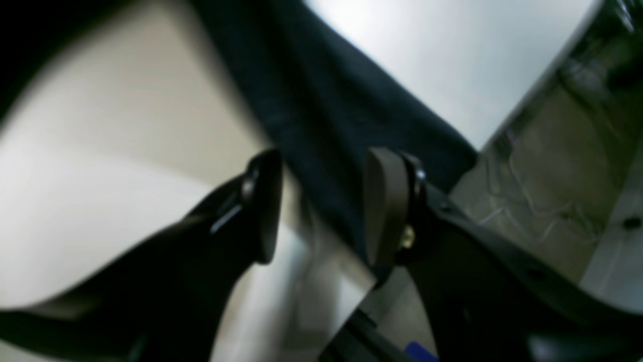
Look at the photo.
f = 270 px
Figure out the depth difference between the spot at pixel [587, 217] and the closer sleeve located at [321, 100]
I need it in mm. 1051 millimetres
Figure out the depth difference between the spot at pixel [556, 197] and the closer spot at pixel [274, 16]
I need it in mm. 1010 millimetres
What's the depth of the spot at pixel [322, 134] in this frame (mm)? 171 millimetres
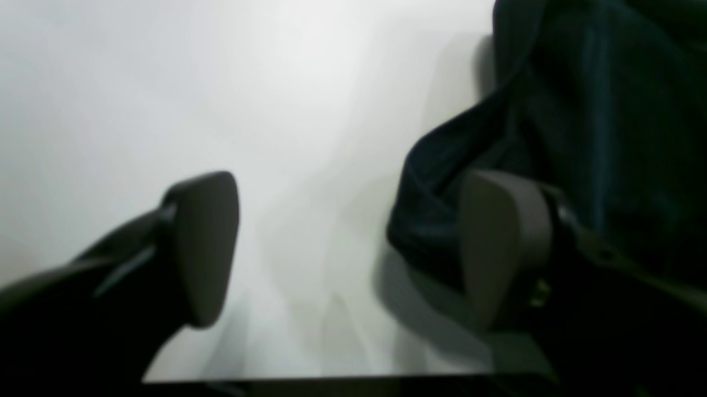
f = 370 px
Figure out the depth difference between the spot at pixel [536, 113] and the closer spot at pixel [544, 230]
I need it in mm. 91 millimetres
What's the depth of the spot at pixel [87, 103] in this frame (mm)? 170 millimetres
